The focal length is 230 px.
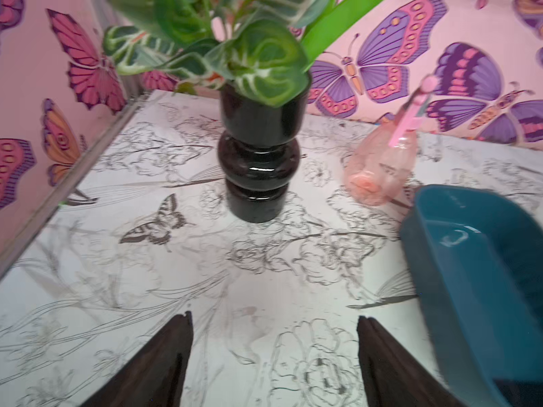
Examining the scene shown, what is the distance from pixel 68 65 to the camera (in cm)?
38.6

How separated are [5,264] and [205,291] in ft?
0.769

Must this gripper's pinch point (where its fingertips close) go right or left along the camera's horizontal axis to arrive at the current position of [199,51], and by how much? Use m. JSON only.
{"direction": "left", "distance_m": 0.045}

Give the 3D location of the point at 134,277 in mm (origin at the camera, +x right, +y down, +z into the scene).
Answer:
(-162, 83, 274)

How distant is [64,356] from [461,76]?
0.709 m

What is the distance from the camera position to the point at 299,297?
0.907 feet

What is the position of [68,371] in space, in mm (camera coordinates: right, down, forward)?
(-192, 149, 220)

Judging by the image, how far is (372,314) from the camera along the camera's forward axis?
272 mm

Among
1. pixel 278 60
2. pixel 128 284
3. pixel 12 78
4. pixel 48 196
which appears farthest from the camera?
pixel 48 196

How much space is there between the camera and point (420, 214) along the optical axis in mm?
282

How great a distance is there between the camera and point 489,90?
0.445m

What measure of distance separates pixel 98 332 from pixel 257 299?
0.543 feet

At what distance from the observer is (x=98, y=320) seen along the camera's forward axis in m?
0.246

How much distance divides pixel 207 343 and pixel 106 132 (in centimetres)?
44.7

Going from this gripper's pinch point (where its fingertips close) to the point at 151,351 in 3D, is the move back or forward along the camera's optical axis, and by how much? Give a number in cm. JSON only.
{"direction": "back", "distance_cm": 2.2}

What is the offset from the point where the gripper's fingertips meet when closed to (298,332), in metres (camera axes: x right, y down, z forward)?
(0.028, 0.085, 0.159)

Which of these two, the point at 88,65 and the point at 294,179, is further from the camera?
the point at 88,65

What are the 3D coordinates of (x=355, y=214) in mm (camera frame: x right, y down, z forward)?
(132, 17, 356)

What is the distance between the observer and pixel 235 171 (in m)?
0.262

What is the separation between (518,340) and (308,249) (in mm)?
263

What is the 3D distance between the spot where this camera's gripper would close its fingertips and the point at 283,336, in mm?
179

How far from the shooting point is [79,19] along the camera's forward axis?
0.395 meters

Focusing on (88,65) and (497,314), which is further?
(88,65)

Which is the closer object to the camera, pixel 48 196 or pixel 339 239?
pixel 339 239

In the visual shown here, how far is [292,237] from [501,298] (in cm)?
28.4

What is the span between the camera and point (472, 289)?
0.980ft

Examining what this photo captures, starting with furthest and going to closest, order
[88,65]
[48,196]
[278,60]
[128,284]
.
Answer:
[88,65] > [48,196] > [128,284] > [278,60]
